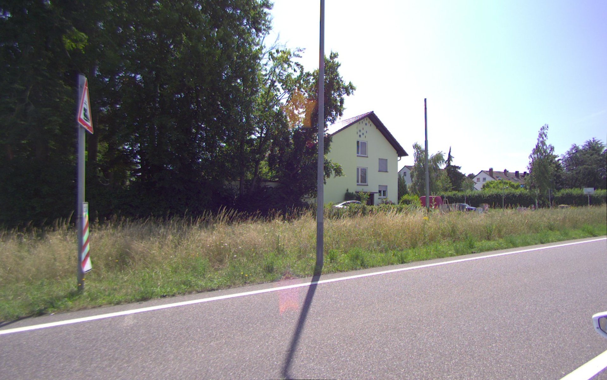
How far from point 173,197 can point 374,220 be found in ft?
39.1

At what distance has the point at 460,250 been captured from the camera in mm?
8532

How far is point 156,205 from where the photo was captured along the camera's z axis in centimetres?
1657

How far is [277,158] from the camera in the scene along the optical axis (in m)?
22.2

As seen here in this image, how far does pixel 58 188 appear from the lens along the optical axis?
14478 mm

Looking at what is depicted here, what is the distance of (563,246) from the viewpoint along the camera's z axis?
30.0ft

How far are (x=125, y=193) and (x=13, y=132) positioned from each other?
487cm

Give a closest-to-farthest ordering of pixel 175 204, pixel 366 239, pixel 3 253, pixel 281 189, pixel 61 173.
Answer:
1. pixel 3 253
2. pixel 366 239
3. pixel 61 173
4. pixel 175 204
5. pixel 281 189

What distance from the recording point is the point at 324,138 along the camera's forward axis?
20.1 meters

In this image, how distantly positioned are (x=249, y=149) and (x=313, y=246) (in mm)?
13779

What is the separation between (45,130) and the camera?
13431 mm

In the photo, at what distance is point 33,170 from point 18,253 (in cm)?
1093

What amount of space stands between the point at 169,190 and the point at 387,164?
2351cm

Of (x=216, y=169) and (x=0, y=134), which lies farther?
(x=216, y=169)

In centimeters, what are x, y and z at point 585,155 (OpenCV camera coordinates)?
(4996, -637, 5559)

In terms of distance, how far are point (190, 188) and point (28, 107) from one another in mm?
7409

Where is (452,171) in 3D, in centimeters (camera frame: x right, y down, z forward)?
(3052, -409, 6473)

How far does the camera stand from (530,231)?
12.3 metres

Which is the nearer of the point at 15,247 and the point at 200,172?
the point at 15,247

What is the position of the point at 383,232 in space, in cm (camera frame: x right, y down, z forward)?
(233, 117, 939)

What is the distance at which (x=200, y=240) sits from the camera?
22.3ft

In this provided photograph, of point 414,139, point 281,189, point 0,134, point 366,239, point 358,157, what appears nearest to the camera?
point 366,239

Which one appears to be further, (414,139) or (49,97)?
(414,139)
